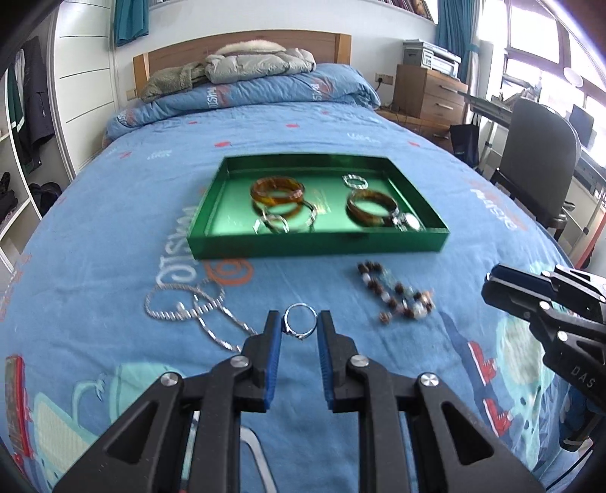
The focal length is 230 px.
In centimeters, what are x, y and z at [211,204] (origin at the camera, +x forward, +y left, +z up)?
(29.1, 11.8, 6.8)

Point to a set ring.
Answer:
[299,322]

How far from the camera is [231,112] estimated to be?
32.62 inches

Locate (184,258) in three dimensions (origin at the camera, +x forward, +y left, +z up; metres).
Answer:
(0.237, 0.129, -0.003)

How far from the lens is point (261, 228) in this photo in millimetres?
273

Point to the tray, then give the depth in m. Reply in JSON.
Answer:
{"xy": [314, 248], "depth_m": 0.238}

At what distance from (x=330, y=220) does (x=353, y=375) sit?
0.232 m

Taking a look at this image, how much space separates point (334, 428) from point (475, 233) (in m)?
0.334

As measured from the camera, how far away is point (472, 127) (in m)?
1.138

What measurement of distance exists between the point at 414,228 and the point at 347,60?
1688 millimetres

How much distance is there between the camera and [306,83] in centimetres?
97.9

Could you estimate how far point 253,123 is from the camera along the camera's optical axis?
676 millimetres

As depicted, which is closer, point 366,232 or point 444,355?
point 444,355

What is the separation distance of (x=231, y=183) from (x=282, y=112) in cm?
63.7

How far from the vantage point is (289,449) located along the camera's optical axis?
124mm

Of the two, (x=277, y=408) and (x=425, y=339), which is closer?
(x=277, y=408)

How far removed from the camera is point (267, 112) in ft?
2.618

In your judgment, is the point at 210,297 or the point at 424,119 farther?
the point at 424,119

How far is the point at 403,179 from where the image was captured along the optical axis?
1.092ft
